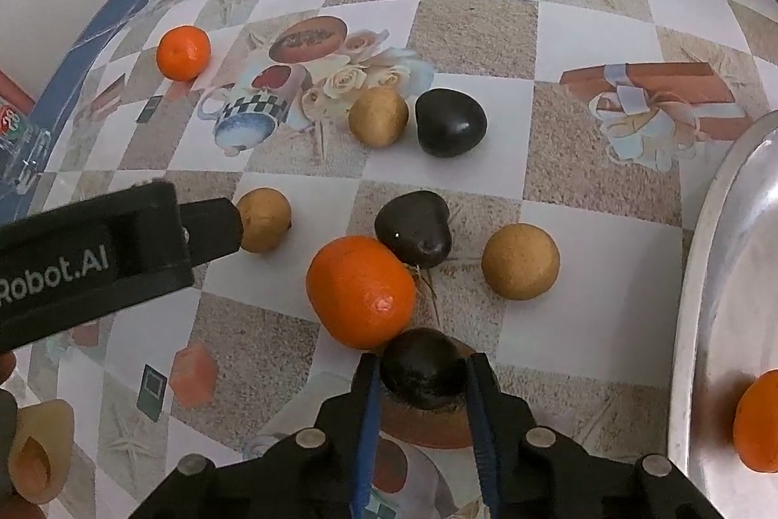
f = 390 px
At a 6.5 cm opening, is the smooth orange at (359, 289) too wide for the gripper fingers?
no
Looking at the gripper camera image, is the dark fruit at (412, 223) wider than 6 cm?
no
What should the robot do to move the smooth orange at (359, 289) to where the dark fruit at (412, 223) is? Give the distances along the camera's left/right, up/down and forward/back.
right 1.5 cm; up 2.1 cm; forward 1.7 cm
